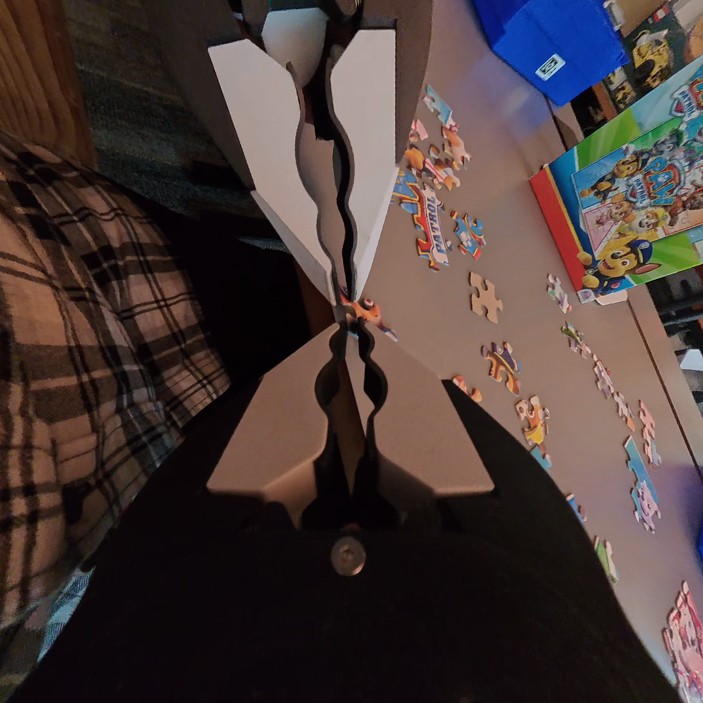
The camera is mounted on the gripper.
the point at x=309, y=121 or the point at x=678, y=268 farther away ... The point at x=678, y=268
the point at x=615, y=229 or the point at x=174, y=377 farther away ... The point at x=615, y=229
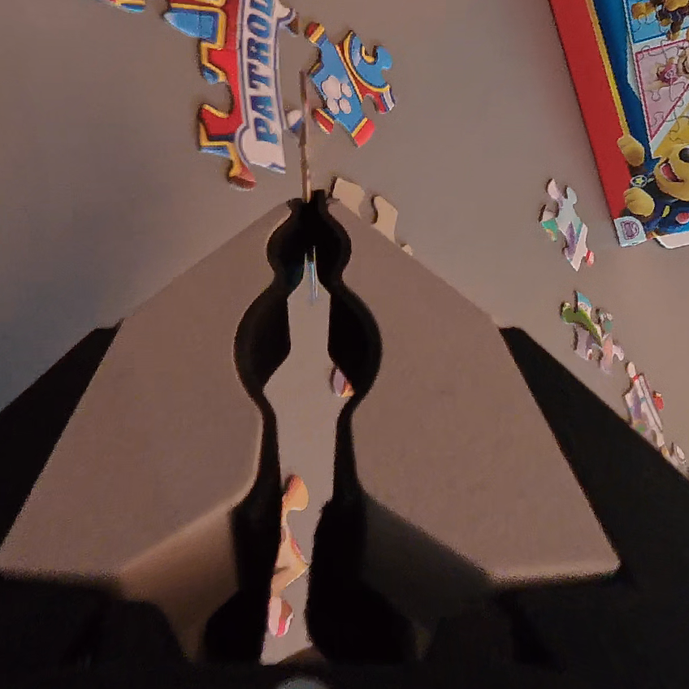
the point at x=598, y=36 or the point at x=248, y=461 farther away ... The point at x=598, y=36
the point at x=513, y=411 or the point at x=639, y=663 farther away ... The point at x=513, y=411
